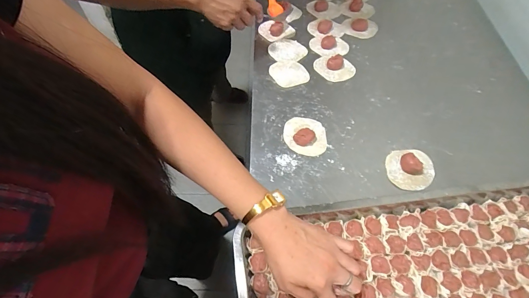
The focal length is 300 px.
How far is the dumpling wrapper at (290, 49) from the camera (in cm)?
69.8
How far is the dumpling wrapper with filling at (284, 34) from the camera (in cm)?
72.5
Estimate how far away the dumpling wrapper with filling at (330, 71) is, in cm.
66.5
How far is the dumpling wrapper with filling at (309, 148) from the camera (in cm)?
56.5
